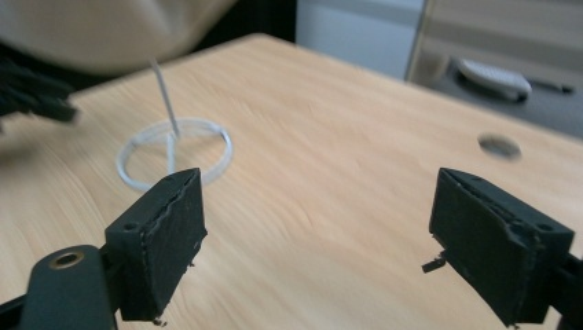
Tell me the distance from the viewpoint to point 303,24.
1237mm from the camera.
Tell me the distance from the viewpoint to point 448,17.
1203mm from the camera.
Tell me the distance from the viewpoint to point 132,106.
469mm from the camera.
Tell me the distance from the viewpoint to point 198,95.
494mm from the camera.
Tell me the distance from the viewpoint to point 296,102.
474mm from the camera.
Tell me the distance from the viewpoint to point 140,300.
67mm from the camera.
